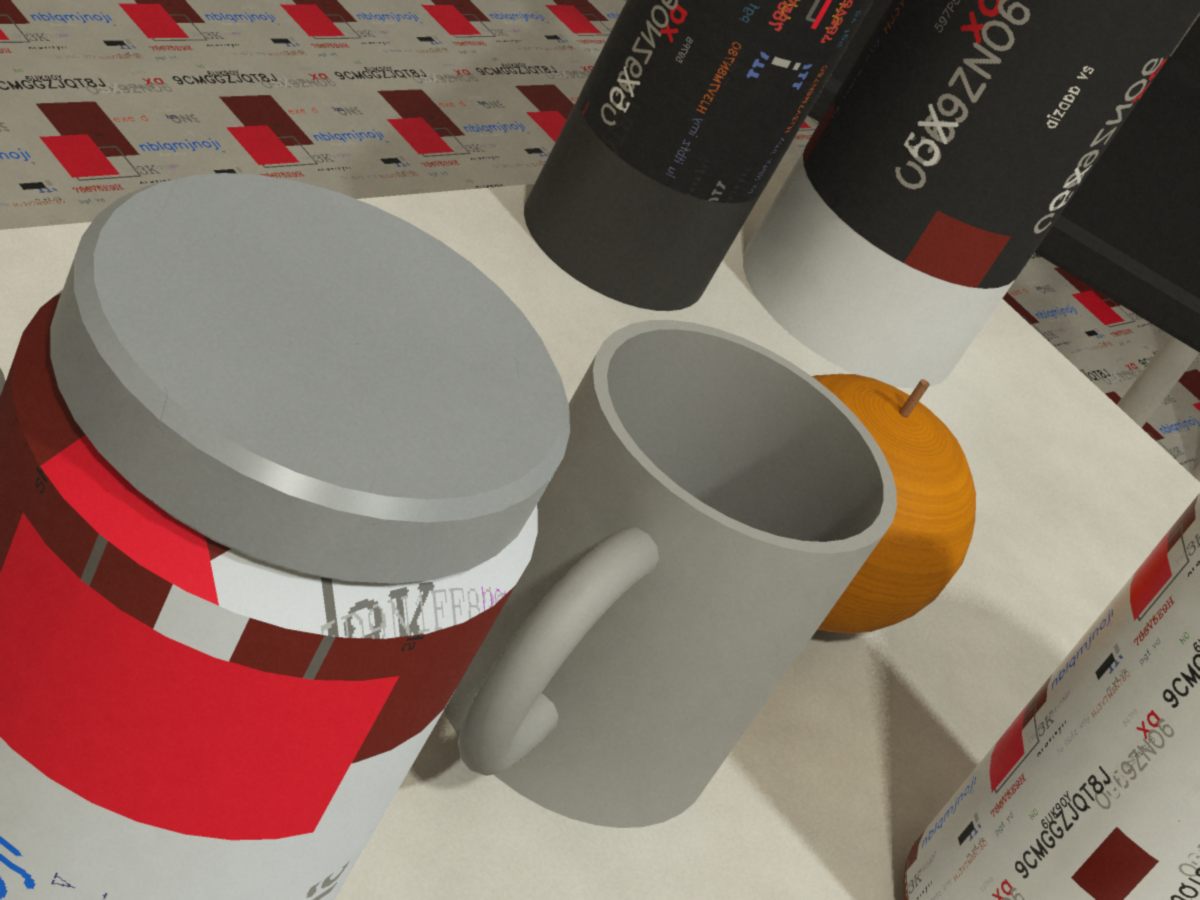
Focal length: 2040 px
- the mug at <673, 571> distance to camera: 38.5 cm.
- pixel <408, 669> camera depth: 26.9 cm.
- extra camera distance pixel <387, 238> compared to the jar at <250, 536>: 4.4 cm.
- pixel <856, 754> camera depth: 48.0 cm.
